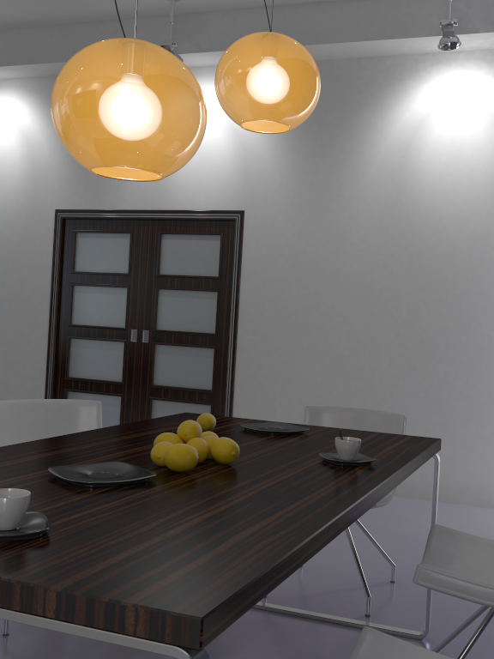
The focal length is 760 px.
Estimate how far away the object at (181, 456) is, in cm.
203.9
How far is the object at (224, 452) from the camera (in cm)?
218.8
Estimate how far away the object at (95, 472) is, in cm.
191.1
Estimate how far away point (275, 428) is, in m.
2.92
